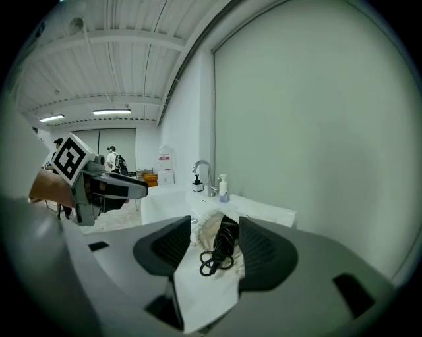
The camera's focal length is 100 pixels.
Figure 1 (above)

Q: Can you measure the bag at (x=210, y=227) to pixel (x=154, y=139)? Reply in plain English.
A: Somewhere around 515.2 centimeters.
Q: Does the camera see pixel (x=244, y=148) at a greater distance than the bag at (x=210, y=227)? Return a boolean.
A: True
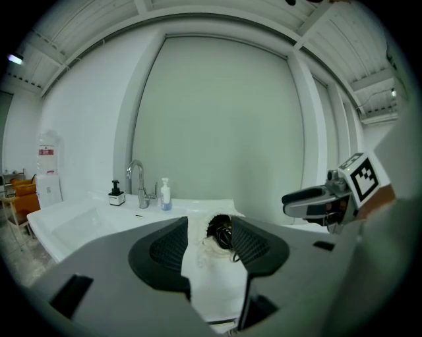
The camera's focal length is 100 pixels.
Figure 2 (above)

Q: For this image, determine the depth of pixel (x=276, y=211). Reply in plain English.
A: Its depth is about 80.5 centimeters.
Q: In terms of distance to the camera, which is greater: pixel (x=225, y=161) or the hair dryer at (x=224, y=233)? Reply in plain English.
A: Pixel (x=225, y=161) is the farther one.
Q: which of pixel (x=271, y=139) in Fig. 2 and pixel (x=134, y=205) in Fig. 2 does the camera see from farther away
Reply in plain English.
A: The farther one is pixel (x=271, y=139) in Fig. 2.
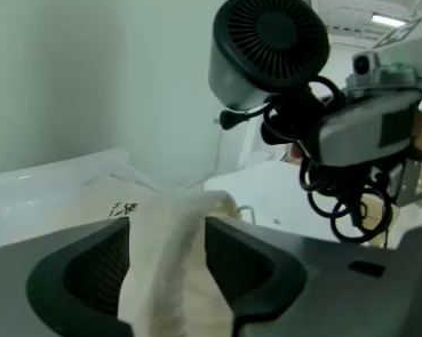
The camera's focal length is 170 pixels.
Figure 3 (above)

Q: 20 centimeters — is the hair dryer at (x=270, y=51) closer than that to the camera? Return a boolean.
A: True
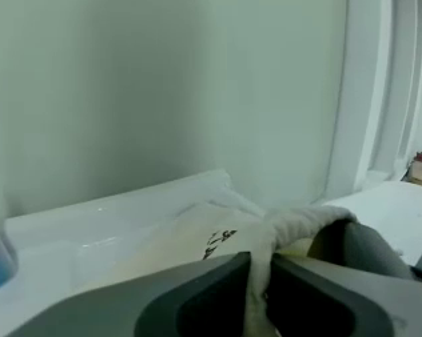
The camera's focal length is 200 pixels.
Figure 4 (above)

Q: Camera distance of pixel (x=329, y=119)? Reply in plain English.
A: Depth: 86.4 centimeters.
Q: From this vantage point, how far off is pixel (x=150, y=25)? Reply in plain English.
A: 37.2 centimeters from the camera.
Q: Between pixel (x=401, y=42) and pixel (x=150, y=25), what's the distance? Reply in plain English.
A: It's about 204.6 centimeters.
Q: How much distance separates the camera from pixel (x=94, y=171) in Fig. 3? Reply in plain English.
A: Approximately 30.8 centimeters.
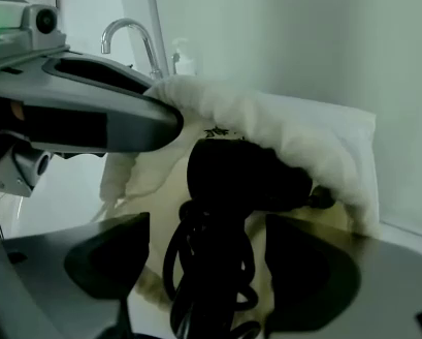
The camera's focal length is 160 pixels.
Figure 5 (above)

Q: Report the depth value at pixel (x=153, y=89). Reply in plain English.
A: Maybe 7.5 centimeters.
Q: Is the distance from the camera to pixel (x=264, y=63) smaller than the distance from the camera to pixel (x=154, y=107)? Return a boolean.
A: False
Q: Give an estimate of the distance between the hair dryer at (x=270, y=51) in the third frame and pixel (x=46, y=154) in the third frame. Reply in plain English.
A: 50.7 centimeters
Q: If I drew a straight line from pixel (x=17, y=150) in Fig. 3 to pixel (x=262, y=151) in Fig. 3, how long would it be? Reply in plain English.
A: Somewhere around 196.3 centimeters.
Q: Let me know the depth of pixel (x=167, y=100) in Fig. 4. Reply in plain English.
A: About 44.8 centimeters.
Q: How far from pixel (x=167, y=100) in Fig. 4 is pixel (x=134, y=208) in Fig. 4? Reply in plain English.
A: They're about 25.0 centimeters apart.
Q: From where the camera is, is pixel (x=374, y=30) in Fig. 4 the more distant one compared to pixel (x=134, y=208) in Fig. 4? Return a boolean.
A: True
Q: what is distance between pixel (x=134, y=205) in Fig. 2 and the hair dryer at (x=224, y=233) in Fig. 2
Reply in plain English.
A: Around 52.6 centimeters.
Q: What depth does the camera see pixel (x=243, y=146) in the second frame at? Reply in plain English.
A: I'd estimate 73.3 centimeters.
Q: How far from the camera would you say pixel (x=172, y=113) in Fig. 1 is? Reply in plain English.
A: 201.1 centimeters, roughly.
